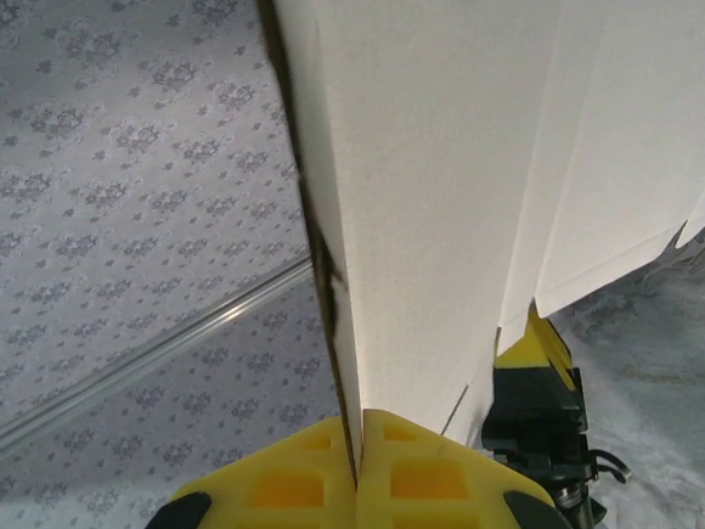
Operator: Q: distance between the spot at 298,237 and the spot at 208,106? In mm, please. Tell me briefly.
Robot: roughly 372 mm
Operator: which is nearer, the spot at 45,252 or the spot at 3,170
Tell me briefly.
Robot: The spot at 3,170 is nearer the lens.
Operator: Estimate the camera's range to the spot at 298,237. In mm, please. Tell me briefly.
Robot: Close to 916 mm.
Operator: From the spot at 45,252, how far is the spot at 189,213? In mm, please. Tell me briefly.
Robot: 189 mm or so.
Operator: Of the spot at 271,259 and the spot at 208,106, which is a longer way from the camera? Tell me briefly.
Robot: It's the spot at 271,259.
